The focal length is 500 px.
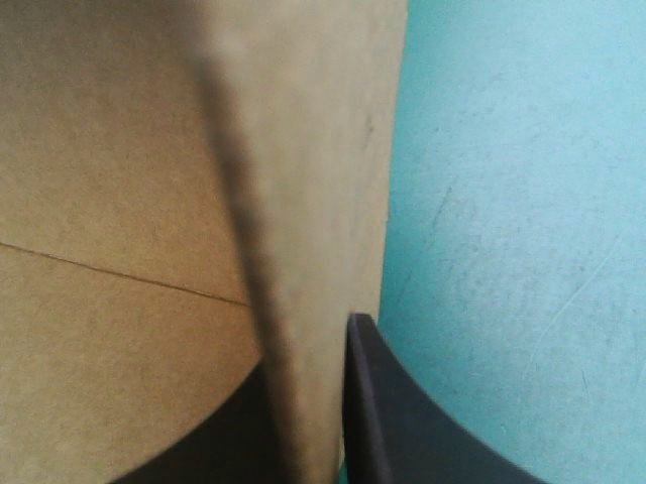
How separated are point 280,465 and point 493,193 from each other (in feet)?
0.830

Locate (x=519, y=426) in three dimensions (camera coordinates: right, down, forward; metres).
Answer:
(0.100, 0.105, 0.255)

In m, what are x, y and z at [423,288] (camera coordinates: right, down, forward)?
(0.058, 0.040, 0.284)

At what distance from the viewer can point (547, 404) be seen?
254 millimetres

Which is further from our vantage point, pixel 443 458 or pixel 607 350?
pixel 607 350

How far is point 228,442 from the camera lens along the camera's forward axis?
0.068 metres

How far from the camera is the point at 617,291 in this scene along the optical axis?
26.0cm

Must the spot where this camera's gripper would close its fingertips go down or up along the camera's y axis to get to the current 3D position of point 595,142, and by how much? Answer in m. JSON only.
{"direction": "up", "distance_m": 0.075}

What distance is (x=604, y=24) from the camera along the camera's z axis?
299 mm

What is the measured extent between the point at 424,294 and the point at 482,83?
136 mm

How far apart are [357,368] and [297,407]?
1.6 centimetres

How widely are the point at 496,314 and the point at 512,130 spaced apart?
0.355 feet

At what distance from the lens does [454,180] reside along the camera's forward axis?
11.65 inches

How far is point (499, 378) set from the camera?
0.263 meters

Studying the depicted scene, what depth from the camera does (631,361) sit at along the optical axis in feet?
0.820

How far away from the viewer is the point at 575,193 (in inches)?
10.93

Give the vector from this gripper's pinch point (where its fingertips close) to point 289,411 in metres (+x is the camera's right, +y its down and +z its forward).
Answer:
(-0.006, -0.002, -0.045)

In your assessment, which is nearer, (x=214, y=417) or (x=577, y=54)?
(x=214, y=417)

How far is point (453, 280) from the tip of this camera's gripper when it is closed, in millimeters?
175

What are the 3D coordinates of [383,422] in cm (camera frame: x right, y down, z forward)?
(0.9, 3.0, 7.5)

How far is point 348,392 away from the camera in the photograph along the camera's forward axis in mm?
99

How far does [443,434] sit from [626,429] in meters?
0.227

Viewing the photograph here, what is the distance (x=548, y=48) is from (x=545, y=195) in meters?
0.093

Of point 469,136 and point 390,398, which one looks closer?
point 390,398

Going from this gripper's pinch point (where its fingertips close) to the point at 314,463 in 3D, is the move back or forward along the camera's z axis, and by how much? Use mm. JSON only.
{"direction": "back", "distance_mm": 31}
